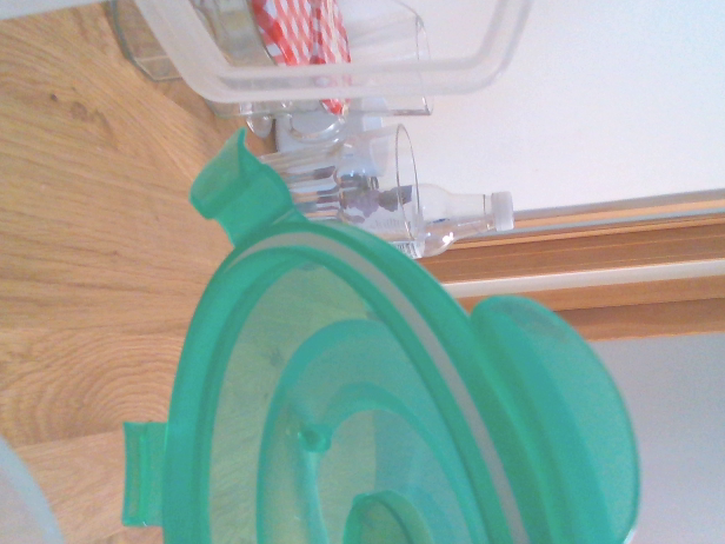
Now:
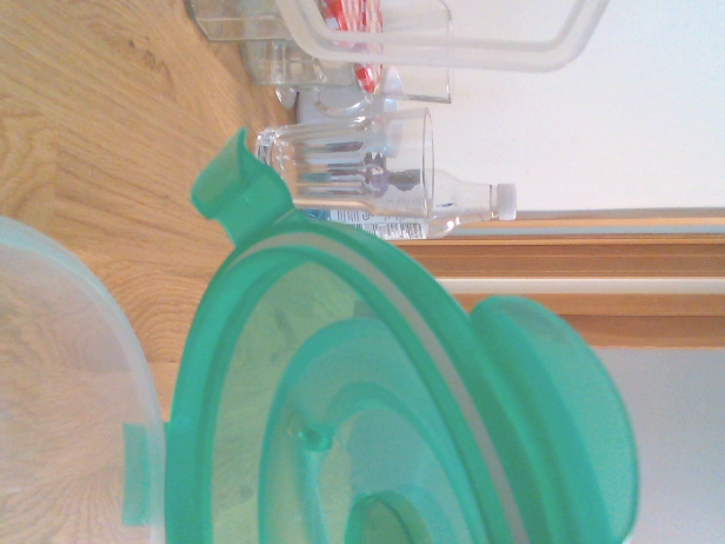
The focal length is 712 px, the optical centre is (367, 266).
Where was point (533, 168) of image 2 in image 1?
[540, 166]
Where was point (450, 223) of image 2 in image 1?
[445, 238]
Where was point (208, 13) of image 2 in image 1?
[152, 51]
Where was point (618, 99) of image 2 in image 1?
[619, 86]
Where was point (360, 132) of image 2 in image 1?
[331, 157]
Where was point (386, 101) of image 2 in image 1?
[365, 120]
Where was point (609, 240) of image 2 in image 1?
[638, 226]
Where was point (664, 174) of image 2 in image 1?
[679, 158]
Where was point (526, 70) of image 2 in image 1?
[454, 89]
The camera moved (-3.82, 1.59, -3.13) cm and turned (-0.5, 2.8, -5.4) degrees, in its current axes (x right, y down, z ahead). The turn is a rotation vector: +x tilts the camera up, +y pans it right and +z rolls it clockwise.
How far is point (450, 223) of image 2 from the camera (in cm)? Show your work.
Same point in image 1: (445, 238)
Lens distortion: small
Corrected for the turn = (445, 238) rotated by (0.5, -2.8, 5.4) degrees = (413, 238)
Disparity in x = 413 - 450 = -37 px
Pixels from centre = 413 - 367 = 46 px
Depth = (focal length * move right - pixels from centre * move ahead) / disparity = (712 * (-3.82) - 46 * (-3.13)) / (-37) = (-2719.84 - (-143.98)) / (-37) = -2575.86 / (-37) = 69.6 cm
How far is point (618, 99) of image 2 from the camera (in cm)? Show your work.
Same point in image 1: (619, 86)
Lens distortion: small
Corrected for the turn = (619, 86) rotated by (0.5, -2.8, 5.4) degrees = (597, 105)
Disparity in x = 597 - 618 = -21 px
Pixels from centre = 597 - 367 = 230 px
Depth = (focal length * move right - pixels from centre * move ahead) / disparity = (712 * (-3.82) - 230 * (-3.13)) / (-21) = (-2719.84 - (-719.9)) / (-21) = -1999.94 / (-21) = 95.2 cm
